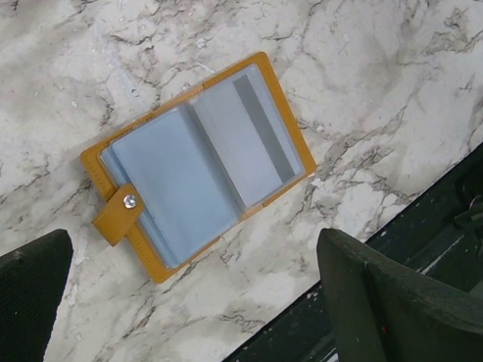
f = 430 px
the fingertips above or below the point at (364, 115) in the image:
below
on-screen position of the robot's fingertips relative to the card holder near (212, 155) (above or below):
below
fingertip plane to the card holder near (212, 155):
13 centimeters
